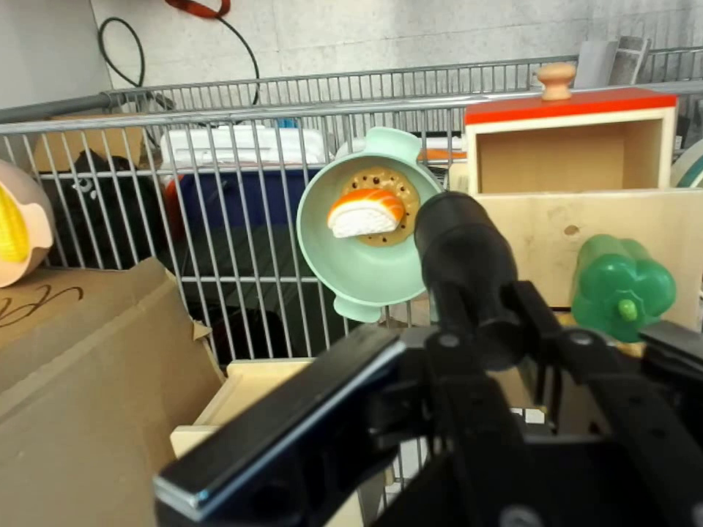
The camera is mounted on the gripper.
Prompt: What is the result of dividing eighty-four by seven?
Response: Twelve.

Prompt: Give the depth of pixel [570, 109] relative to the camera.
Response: 293 millimeters

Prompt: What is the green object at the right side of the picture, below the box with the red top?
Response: It is a toy green pepper.

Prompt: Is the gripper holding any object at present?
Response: The gripper does not appear to be holding anything.

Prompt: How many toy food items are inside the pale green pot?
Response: Two.

